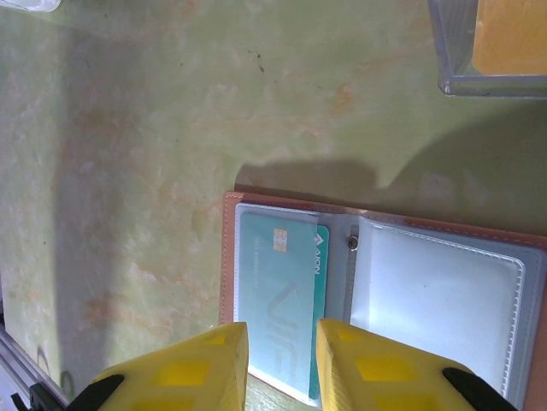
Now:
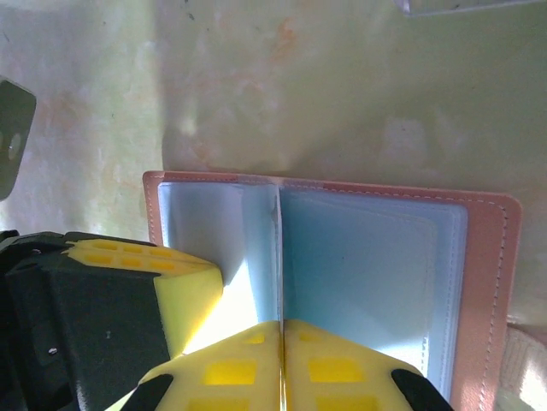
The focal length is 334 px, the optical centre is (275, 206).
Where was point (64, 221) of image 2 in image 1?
[115, 227]
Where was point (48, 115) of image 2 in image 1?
[115, 133]
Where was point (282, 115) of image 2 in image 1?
[333, 159]
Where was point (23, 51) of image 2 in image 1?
[101, 78]
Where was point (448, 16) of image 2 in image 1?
[480, 99]
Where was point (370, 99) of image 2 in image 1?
[411, 156]
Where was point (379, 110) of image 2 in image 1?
[417, 165]
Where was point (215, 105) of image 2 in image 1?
[274, 144]
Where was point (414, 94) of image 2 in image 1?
[448, 156]
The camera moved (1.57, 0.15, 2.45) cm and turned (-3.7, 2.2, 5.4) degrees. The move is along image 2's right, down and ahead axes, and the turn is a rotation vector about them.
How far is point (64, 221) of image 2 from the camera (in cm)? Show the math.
Match in image 1: (115, 227)
Lens distortion: small
Corrected for the turn = (115, 227) rotated by (3.7, -2.2, -5.4) degrees = (101, 221)
Parallax in x = 101 − 64 = 37 px
Pixels from centre = 101 − 275 = -174 px
Depth = (focal length × move right − pixels from centre × move ahead) ÷ parallax = (334 × 1.57 − (-174) × 2.45) ÷ 37 = (524.38 − (-426.3)) ÷ 37 = 950.68 ÷ 37 = 25.7 cm
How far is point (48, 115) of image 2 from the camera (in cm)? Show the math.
Match in image 1: (115, 133)
Lens distortion: small
Corrected for the turn = (115, 133) rotated by (3.7, -2.2, -5.4) degrees = (89, 125)
Parallax in x = 89 − 48 = 41 px
Pixels from centre = 89 − 275 = -186 px
Depth = (focal length × move right − pixels from centre × move ahead) ÷ parallax = (334 × 1.57 − (-186) × 2.45) ÷ 41 = (524.38 − (-455.7)) ÷ 41 = 980.08 ÷ 41 = 23.9 cm
